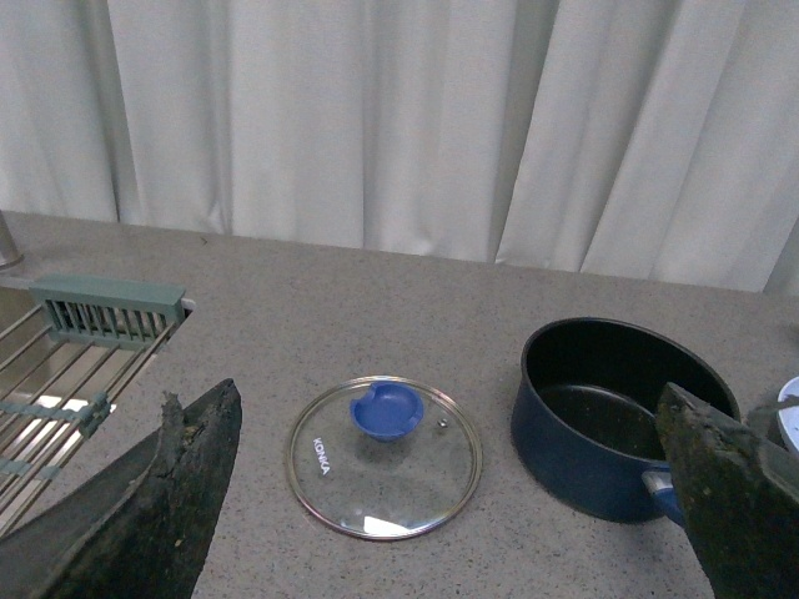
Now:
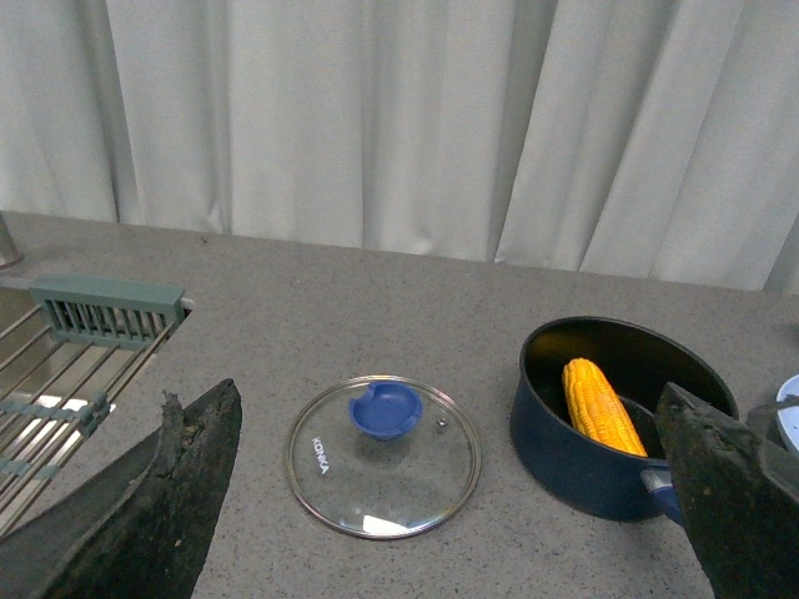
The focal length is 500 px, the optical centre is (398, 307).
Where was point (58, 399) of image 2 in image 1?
[58, 400]
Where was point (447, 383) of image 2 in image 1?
[448, 384]
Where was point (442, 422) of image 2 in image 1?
[443, 423]
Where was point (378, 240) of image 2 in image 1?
[379, 240]
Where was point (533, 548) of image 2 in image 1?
[534, 549]
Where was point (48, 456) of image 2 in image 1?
[48, 456]
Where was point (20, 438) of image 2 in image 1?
[20, 439]
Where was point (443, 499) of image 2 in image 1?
[444, 500]
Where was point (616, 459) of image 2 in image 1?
[617, 460]
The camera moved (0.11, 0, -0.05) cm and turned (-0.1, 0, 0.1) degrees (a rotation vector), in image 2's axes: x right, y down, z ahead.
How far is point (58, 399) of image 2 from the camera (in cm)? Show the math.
Same point in image 1: (58, 400)
Lens distortion: small
Corrected for the turn = (58, 400) rotated by (0.1, 0, -0.1) degrees = (58, 400)
Shift in y = 400 - 399 = 1 px, too small to triangulate
Depth: about 55.9 cm
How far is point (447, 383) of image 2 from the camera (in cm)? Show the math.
Same point in image 1: (448, 384)
Lens distortion: small
Corrected for the turn = (448, 384) rotated by (0.1, 0, -0.1) degrees = (448, 383)
Shift in x = 448 - 447 = 1 px, too small to triangulate
Depth: about 51.7 cm
